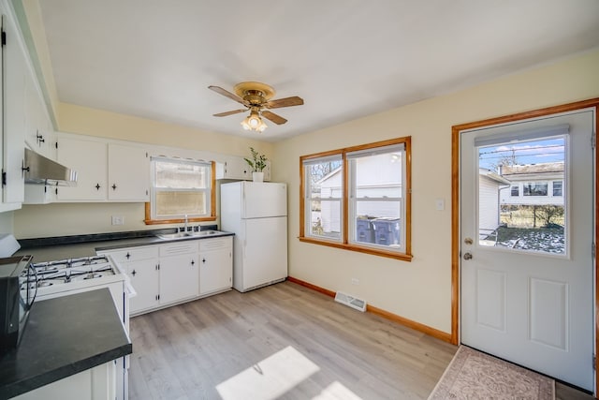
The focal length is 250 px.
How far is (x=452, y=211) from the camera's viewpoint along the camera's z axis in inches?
98.2

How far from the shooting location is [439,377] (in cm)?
202

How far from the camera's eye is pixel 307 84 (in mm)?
2342

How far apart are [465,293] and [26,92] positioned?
366 cm

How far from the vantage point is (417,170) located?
9.09 ft

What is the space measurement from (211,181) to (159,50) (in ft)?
8.18

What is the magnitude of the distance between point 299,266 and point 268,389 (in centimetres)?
231

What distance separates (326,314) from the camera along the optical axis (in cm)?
311

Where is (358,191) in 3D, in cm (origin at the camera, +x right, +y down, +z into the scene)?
(82, -12, 343)

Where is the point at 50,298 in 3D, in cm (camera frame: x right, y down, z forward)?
(-149, 59, 149)

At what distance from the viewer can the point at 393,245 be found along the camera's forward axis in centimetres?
303

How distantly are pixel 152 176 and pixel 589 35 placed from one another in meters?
4.52

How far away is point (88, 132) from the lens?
2.91 m

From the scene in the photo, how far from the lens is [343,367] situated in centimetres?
214

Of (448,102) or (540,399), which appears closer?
(540,399)

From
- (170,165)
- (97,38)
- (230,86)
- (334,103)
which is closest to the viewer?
(97,38)

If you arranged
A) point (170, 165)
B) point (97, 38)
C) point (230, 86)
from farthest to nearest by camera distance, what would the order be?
point (170, 165) > point (230, 86) > point (97, 38)

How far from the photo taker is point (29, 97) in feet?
4.86

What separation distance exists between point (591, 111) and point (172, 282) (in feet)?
14.6

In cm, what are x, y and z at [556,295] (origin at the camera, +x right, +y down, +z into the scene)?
(206, 77, 199)

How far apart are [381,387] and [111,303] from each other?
1.96 m

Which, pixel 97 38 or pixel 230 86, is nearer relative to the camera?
pixel 97 38
